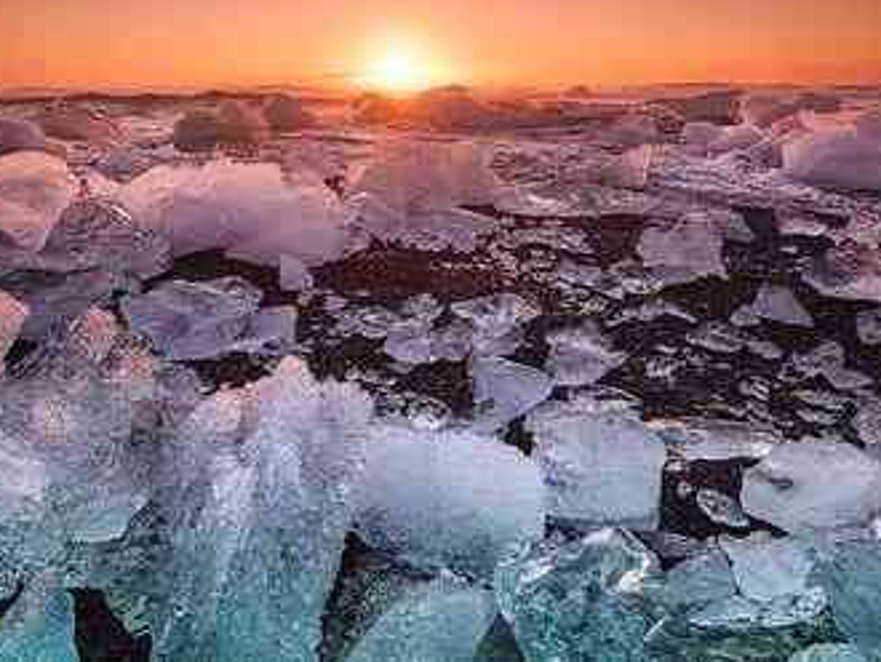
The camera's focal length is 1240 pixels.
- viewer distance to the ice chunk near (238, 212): 10.8 feet
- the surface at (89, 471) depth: 7.1 feet
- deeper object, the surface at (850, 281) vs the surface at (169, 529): the surface at (850, 281)
